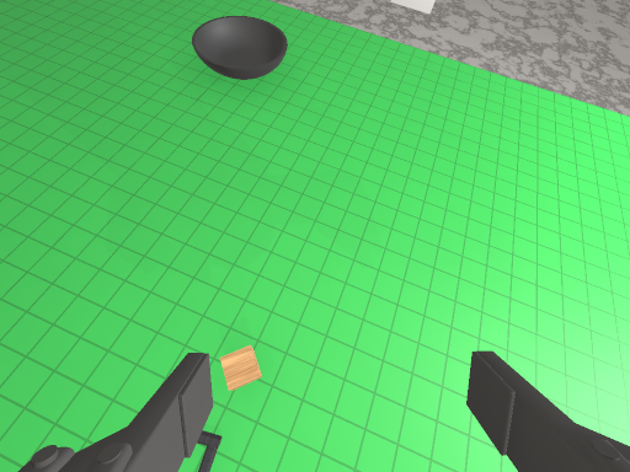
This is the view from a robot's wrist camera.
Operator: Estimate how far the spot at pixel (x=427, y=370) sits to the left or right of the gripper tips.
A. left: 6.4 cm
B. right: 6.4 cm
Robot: B
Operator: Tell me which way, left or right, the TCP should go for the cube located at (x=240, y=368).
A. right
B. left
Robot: B
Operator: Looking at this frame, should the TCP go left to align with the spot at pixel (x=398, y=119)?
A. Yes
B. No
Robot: B
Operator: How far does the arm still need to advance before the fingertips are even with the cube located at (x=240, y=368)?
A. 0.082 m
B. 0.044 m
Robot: B
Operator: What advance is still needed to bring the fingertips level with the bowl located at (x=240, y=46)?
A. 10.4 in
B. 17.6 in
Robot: A
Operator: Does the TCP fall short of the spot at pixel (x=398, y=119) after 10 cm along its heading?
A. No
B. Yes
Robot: B
